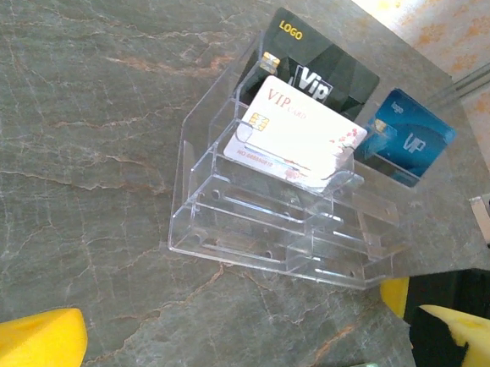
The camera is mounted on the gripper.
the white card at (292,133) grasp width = 54 mm
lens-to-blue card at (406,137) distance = 252 mm
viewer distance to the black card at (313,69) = 191 mm
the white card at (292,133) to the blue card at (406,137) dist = 109 mm
